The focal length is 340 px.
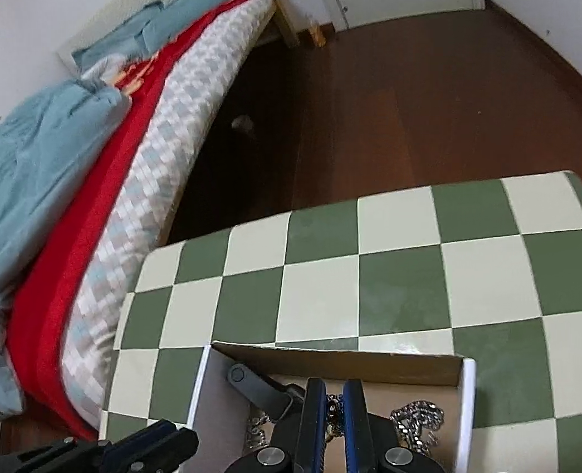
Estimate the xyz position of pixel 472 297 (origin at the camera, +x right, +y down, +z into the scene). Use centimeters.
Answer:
(14.0, 4.3, 23.7)

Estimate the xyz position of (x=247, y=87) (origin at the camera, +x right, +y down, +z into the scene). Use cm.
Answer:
(-25.4, -81.9, 174.4)

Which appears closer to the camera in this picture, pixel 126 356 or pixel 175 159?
pixel 126 356

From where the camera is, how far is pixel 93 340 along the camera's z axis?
405mm

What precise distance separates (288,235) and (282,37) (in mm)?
1969

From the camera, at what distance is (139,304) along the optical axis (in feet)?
1.312

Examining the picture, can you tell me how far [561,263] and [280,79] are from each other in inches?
65.27

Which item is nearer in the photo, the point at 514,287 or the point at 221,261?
the point at 514,287

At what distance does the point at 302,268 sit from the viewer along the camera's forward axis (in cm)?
32.2

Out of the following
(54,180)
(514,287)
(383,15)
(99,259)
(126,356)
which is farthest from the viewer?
(383,15)

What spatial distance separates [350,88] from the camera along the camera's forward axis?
4.353 ft

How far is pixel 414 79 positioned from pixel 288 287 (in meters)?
1.223

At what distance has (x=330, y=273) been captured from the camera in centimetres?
30.5

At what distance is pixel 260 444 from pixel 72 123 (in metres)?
0.773

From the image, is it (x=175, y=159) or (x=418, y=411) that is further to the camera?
(x=175, y=159)

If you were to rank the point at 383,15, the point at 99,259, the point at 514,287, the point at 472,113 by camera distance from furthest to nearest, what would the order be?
1. the point at 383,15
2. the point at 472,113
3. the point at 99,259
4. the point at 514,287

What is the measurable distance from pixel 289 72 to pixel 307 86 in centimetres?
27.2

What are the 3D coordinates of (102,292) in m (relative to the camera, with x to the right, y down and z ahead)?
(-0.280, 0.068, 0.448)

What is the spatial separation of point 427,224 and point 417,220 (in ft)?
0.034

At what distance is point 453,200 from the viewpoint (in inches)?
11.67

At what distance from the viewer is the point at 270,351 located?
0.215m

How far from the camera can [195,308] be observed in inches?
13.86

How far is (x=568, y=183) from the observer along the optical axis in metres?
0.256
